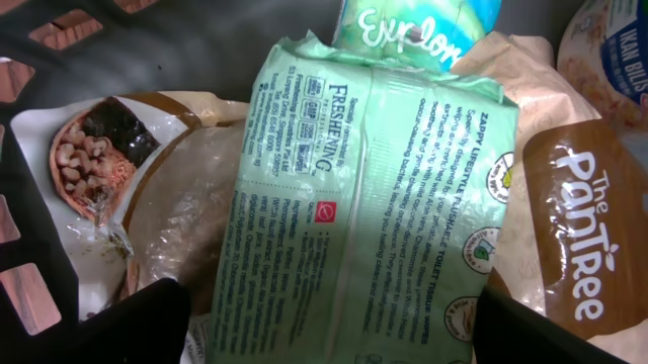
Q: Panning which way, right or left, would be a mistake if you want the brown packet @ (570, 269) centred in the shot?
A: Left.
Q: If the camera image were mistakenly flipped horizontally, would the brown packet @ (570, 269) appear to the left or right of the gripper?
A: Left.
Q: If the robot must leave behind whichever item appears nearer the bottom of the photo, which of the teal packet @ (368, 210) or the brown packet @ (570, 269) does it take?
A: The teal packet.
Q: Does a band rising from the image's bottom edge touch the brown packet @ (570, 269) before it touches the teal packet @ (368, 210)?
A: Yes.
